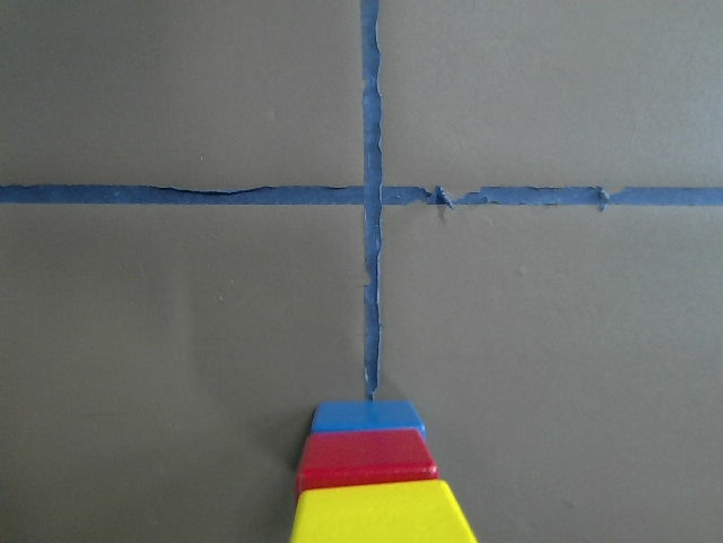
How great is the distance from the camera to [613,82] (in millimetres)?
324

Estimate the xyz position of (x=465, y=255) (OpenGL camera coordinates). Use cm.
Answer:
(6.3, 1.1, -31.5)

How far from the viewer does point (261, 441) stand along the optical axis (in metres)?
0.304

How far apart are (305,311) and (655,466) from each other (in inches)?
9.23

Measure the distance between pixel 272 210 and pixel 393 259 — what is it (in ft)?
0.252

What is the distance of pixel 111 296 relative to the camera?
0.299 meters

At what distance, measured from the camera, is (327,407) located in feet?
0.985

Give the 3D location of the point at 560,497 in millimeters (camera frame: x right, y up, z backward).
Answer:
(120, -135, -316)

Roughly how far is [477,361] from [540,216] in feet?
0.314

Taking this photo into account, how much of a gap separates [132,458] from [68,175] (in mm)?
165

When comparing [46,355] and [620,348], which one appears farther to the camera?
[620,348]

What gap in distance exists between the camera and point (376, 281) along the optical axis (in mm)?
311

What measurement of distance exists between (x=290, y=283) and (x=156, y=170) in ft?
0.332

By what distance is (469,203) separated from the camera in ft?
1.033

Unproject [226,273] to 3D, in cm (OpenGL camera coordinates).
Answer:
(-7.8, 0.0, -30.5)

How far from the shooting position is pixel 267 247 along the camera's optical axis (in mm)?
307

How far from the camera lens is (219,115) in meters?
0.306

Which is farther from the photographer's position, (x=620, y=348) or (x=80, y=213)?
(x=620, y=348)

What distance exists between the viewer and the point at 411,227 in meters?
0.313

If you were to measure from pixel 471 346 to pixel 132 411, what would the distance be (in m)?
0.200
